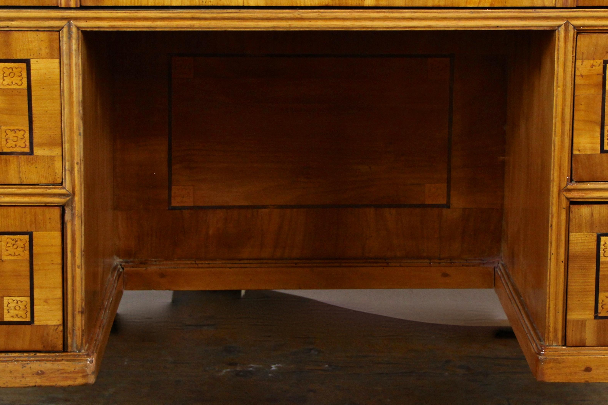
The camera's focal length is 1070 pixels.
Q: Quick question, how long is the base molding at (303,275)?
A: Roughly 0.54 m.
